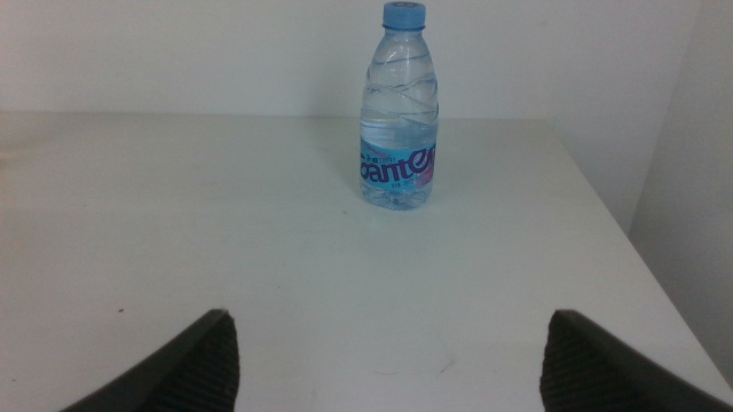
Only counting the approach direction, the bottle is forward of the fingertip plane by 31.1 cm.
The sideways correction needed to align the end effector with the bottle is 1.7 cm to the right.
